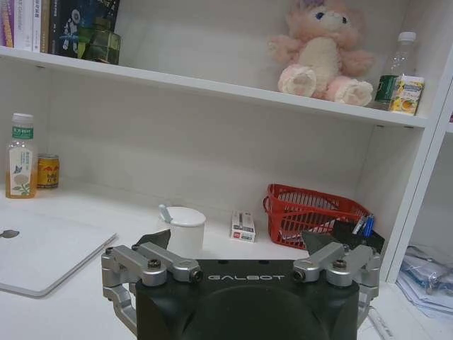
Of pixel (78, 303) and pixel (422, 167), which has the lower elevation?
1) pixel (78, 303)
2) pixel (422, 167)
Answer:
1
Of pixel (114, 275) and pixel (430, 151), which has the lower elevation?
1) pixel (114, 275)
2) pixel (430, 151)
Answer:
1
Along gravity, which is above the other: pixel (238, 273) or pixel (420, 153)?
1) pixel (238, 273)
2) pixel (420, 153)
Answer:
2
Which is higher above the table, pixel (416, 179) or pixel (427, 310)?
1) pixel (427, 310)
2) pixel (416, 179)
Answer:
2
